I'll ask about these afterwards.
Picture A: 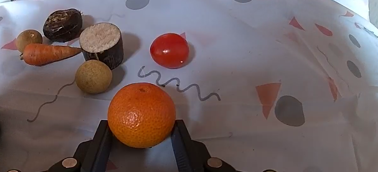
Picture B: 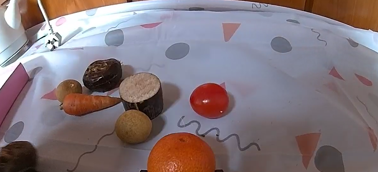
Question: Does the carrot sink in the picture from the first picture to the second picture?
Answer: yes

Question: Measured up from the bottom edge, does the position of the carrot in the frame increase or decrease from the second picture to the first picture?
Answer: increase

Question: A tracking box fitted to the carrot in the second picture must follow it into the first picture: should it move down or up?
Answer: up

